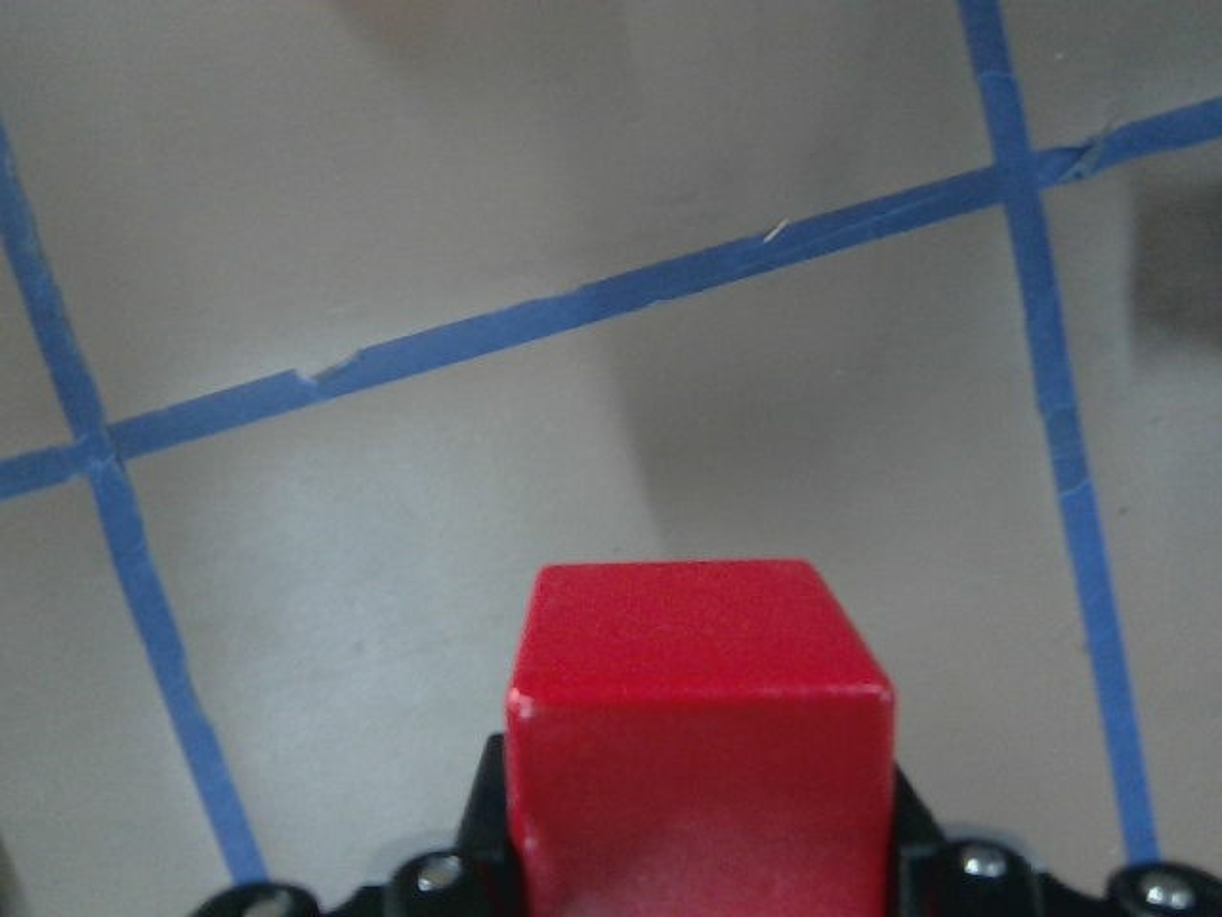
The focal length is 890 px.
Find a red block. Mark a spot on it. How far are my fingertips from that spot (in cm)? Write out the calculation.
Where the fingertips would meet: pixel (680, 778), depth ≈ 16.0 cm
Red block: pixel (701, 707), depth ≈ 11.4 cm
Forward = object depth - fingertip depth = 11.4 - 16.0 = -4.6 cm
Right of the fingertips ≈ -0.1 cm
Down from the fingertips ≈ -2.6 cm
Total distance = sqrt(forward^2 + right^2 + down^2) = sqrt((-4.6)^2 + (-0.1)^2 + (-2.6)^2) = 5.3 cm
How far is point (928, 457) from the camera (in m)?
0.24
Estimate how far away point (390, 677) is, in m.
0.24
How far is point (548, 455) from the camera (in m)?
0.23
